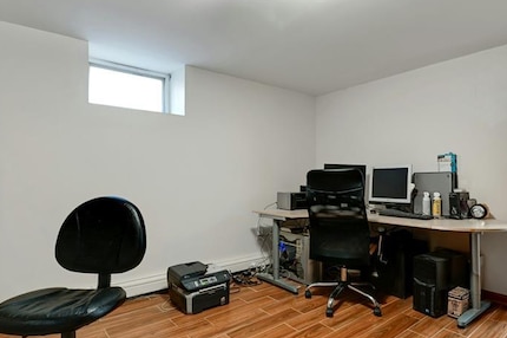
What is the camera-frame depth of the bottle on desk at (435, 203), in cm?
274.8
